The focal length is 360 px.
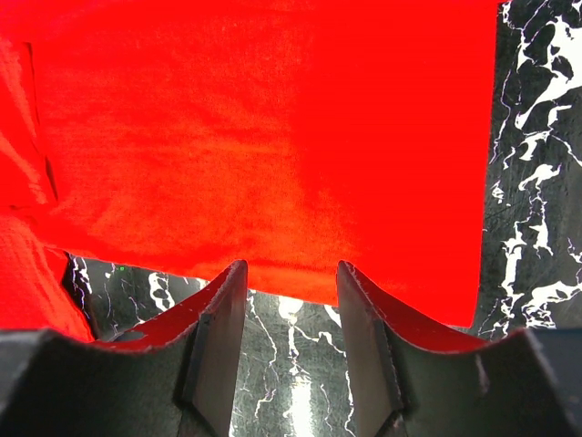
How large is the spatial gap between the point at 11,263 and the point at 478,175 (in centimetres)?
46.4

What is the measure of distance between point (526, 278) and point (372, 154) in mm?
129

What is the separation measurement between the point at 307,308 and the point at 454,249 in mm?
120

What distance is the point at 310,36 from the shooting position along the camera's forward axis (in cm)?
23.2

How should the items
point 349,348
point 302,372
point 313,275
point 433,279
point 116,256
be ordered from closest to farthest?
point 349,348 < point 433,279 < point 313,275 < point 302,372 < point 116,256

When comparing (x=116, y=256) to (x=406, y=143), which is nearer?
(x=406, y=143)

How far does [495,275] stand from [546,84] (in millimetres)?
119

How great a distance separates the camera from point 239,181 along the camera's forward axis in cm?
27.5

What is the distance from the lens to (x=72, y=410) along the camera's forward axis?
40mm

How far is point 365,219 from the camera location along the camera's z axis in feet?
0.823

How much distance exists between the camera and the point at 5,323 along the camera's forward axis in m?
0.426

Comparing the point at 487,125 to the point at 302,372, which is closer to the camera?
the point at 487,125

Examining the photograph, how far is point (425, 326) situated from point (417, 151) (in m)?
0.171

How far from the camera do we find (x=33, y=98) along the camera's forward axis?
0.322 meters

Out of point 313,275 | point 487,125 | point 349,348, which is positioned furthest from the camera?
point 313,275

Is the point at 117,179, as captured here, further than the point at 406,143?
Yes

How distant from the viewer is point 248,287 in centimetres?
29.7

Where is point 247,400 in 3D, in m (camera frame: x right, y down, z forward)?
(-0.041, 0.171, 0.333)

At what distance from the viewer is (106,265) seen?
0.348 meters

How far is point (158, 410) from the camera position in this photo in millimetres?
60

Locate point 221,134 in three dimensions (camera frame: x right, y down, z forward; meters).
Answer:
(-0.052, -0.063, 0.270)

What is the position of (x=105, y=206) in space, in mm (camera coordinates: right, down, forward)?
(-170, -11, 326)
